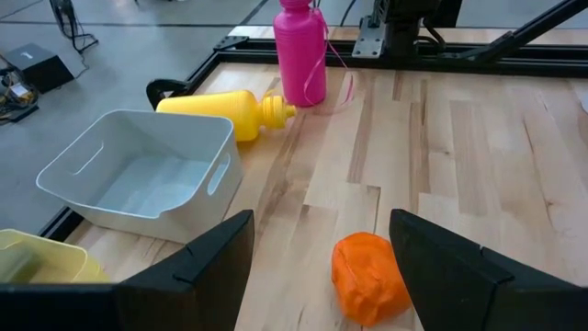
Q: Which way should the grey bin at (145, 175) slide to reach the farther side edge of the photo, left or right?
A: right
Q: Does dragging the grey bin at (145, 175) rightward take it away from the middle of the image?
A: no
